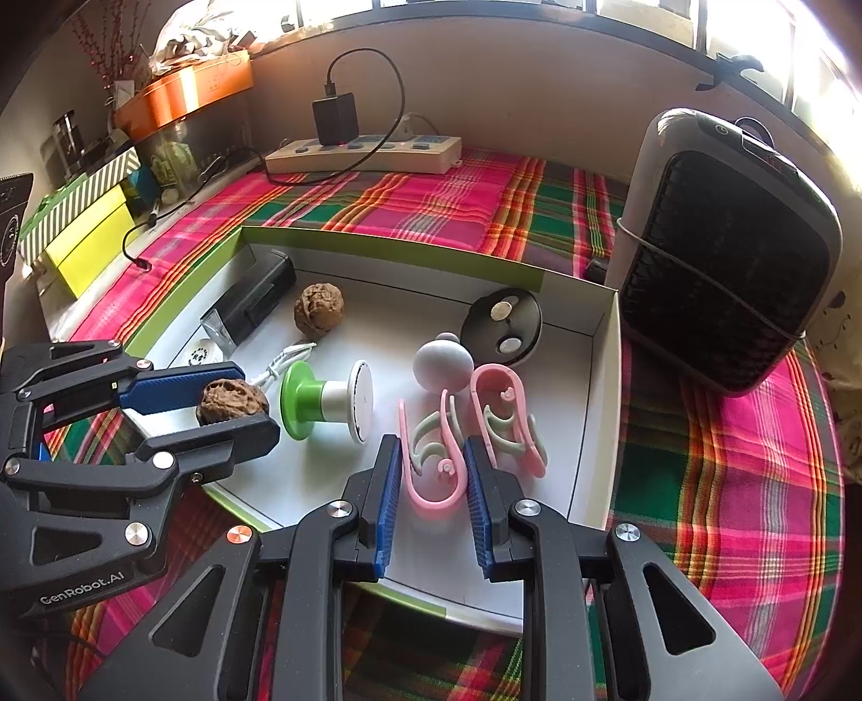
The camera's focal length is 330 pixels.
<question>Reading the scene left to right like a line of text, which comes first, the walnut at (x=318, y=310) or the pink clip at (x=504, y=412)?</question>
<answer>the walnut</answer>
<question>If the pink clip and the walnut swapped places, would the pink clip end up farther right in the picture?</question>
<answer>no</answer>
